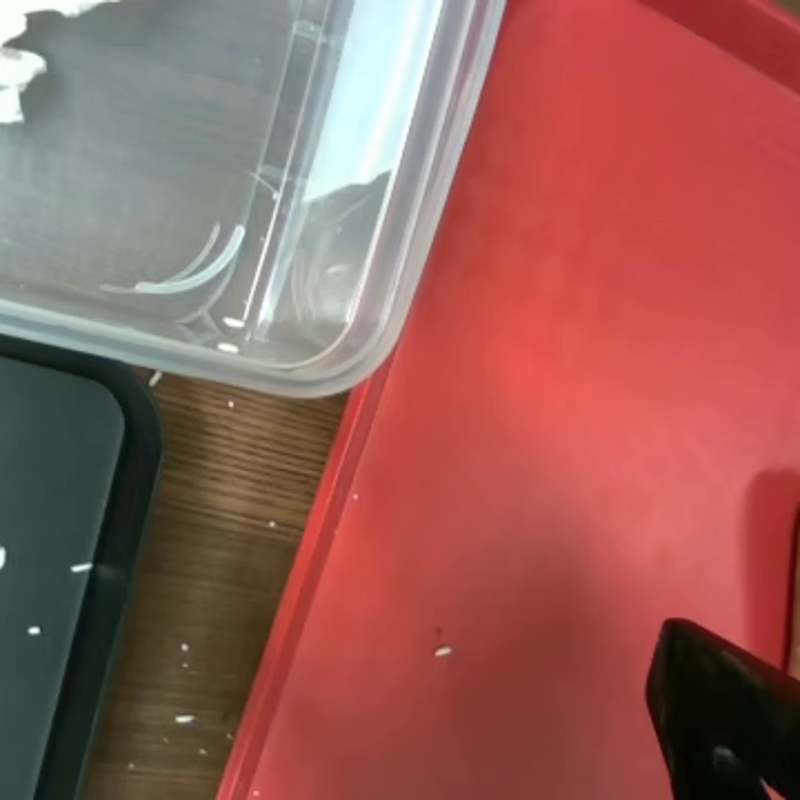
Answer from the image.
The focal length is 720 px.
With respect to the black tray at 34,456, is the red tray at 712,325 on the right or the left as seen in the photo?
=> right
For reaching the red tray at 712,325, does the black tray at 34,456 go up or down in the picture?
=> up
